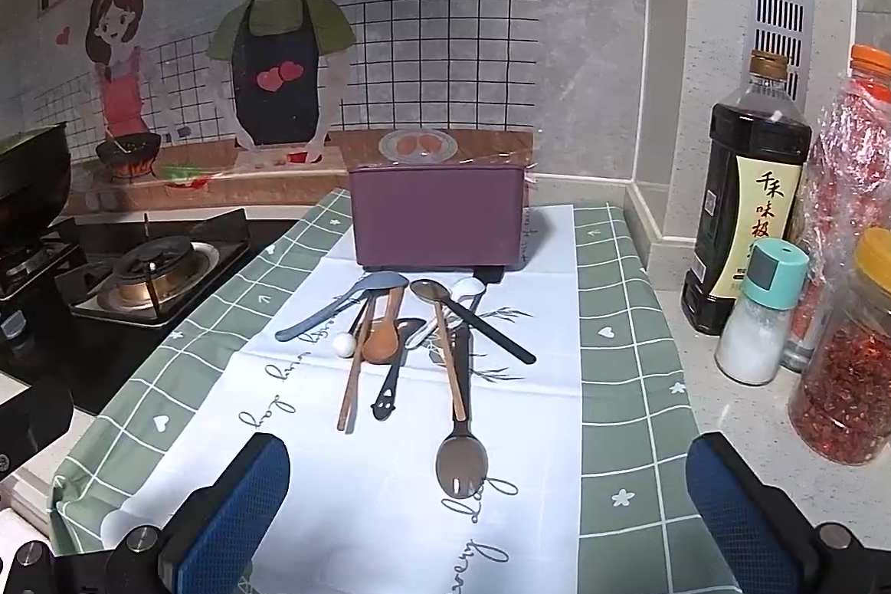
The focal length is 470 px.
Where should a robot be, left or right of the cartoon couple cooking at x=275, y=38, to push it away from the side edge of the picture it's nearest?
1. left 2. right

1

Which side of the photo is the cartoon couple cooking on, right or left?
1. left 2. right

1

